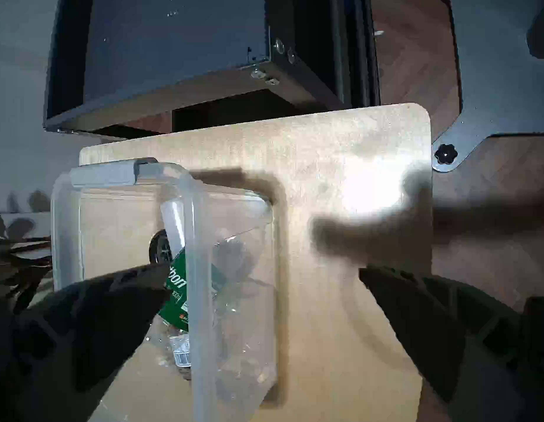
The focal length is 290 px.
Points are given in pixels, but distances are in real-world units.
[request] Now find how far the point at (x=304, y=385) is from the point at (x=192, y=353).
[reply] 8.1 inches
[request] Now find how far the point at (x=270, y=127) is from the point at (x=191, y=61).
[reply] 4.5 inches
[request] Now find how far the point at (x=499, y=1) is from the point at (x=274, y=387).
[reply] 45.0 inches
[request] Checking: how far is the point at (x=304, y=385) from my camera right now?
[reply] 13.3 inches
[request] Between the point at (x=270, y=127) and the point at (x=192, y=353), what's closest to the camera?
[reply] the point at (x=192, y=353)
[request] camera to the point at (x=274, y=387) distance pls
[reply] 14.1 inches
[request] Compute the depth of the point at (x=411, y=3) in camera coordinates.
[reply] 34.3 inches
